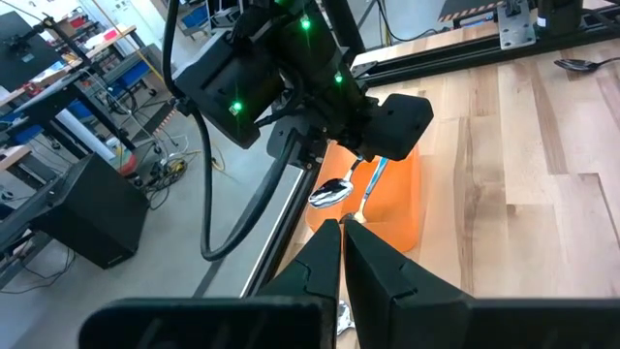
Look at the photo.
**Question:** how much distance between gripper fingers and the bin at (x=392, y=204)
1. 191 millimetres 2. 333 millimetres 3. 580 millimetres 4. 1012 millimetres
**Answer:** 2. 333 millimetres

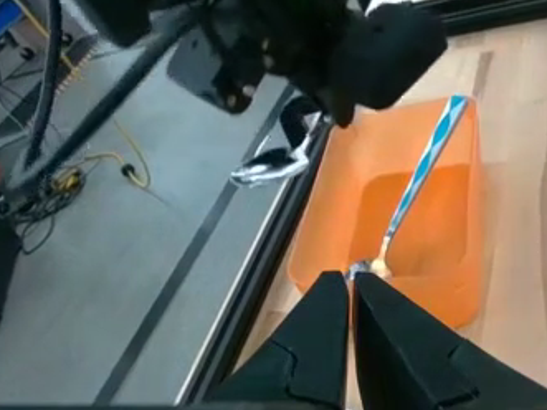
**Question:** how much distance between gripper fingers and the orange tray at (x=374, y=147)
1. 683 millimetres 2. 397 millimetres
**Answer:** 2. 397 millimetres

